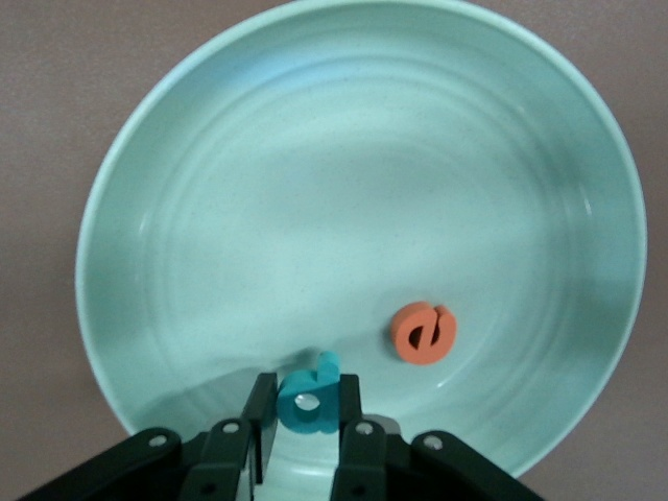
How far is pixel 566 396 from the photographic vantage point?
16.6cm

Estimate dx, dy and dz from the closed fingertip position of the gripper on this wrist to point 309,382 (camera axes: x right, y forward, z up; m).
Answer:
(0.001, -0.017, 0.012)

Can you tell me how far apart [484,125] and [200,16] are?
0.344 feet

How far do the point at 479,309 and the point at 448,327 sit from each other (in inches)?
0.67

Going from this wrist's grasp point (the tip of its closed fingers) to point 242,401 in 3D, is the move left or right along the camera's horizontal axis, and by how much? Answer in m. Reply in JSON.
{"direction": "left", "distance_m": 0.028}

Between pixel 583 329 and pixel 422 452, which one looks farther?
pixel 583 329

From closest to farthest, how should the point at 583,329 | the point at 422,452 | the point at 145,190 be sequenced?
1. the point at 422,452
2. the point at 145,190
3. the point at 583,329

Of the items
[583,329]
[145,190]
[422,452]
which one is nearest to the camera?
[422,452]

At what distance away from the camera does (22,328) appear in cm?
15.4

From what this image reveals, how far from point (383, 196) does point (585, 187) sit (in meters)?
0.07

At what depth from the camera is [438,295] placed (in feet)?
0.55

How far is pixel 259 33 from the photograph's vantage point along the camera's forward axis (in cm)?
11.4

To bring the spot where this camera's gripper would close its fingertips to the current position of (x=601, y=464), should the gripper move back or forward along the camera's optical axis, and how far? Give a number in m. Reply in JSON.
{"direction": "forward", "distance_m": 0.042}

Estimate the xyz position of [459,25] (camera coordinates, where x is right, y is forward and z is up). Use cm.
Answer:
(3.7, 12.0, 6.8)

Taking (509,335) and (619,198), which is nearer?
(619,198)

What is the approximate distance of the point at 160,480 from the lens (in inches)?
4.06

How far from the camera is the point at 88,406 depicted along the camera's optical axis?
6.53 inches

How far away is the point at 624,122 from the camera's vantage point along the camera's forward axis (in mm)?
157

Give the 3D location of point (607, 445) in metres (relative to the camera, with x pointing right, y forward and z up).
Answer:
(0.137, 0.203, -0.098)

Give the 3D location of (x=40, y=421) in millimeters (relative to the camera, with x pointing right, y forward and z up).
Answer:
(-122, 165, -70)

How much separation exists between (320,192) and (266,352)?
0.223ft

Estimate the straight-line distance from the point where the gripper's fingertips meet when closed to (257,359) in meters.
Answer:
0.03

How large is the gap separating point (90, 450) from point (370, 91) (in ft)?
0.61

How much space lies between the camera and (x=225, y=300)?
155 millimetres

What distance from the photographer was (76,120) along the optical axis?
136 mm

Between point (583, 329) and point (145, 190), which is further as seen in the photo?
point (583, 329)
